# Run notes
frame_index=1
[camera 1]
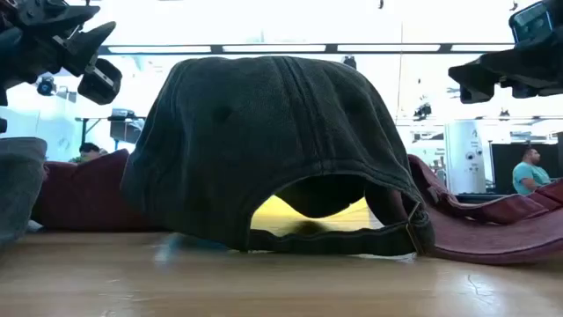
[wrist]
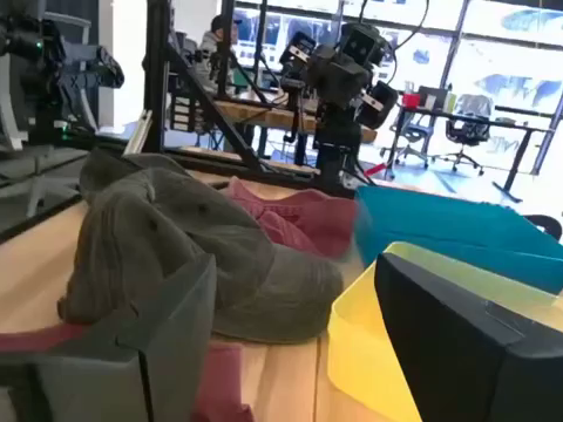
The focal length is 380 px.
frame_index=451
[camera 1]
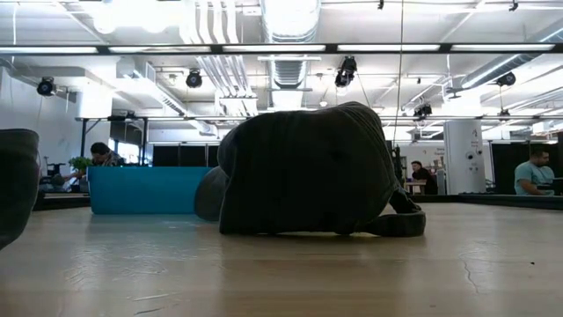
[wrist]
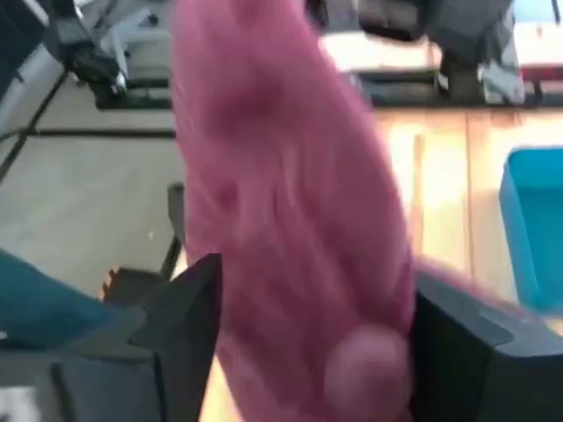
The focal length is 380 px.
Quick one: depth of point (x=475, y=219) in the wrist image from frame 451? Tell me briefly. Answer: Estimated at 48 centimetres.
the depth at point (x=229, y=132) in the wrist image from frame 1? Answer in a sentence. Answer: Its depth is about 76 centimetres.
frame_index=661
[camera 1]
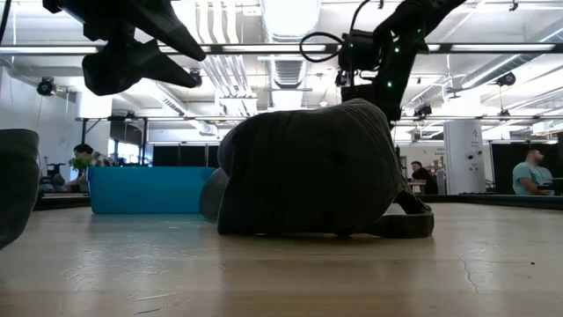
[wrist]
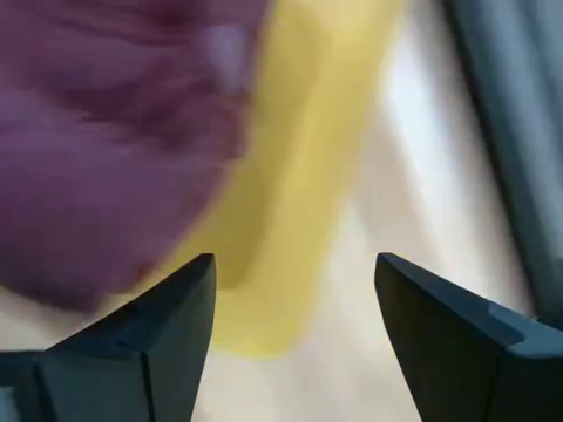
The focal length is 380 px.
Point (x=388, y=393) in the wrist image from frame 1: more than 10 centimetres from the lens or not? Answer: yes
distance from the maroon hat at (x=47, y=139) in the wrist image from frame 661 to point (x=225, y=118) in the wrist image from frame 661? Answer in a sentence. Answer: I get 9 centimetres.
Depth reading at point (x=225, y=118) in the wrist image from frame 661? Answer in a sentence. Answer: The depth is 20 centimetres.
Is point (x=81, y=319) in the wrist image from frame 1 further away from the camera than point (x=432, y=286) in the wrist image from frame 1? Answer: yes
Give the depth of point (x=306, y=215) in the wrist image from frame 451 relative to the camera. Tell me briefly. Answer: Roughly 9 centimetres from the viewpoint.
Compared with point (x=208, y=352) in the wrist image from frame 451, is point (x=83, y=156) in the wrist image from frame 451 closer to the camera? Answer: no
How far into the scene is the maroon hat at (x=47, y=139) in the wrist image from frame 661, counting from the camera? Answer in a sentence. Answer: It's about 17 centimetres away.
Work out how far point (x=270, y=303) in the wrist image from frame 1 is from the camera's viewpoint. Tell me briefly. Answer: Close to 35 centimetres.
